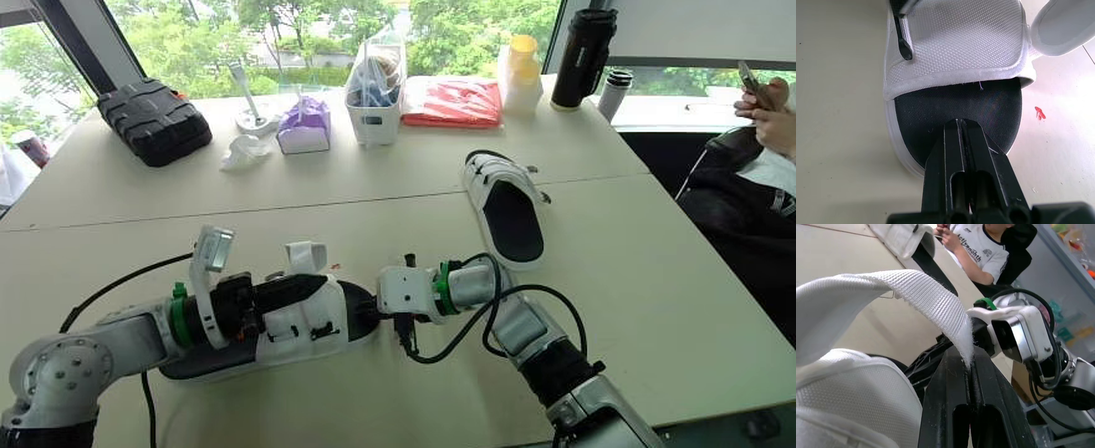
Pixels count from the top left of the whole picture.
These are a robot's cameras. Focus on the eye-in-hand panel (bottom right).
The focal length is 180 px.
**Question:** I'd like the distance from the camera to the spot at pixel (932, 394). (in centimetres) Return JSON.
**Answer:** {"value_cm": 6.3}

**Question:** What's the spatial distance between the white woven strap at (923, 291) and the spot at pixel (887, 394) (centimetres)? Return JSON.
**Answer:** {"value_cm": 7.2}

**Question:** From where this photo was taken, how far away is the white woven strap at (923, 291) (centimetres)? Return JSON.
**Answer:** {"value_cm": 6.9}

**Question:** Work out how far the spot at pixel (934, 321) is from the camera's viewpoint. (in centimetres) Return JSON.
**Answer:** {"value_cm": 6.6}

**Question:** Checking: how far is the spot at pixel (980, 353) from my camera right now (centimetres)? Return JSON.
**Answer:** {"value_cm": 7.8}

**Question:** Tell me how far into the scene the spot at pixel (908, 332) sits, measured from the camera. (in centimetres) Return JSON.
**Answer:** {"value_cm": 25.5}

